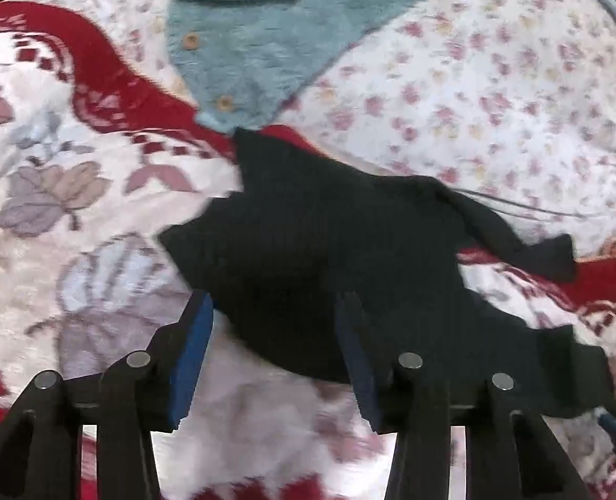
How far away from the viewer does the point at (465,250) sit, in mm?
391

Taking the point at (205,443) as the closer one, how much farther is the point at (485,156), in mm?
270

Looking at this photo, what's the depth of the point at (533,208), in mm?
461

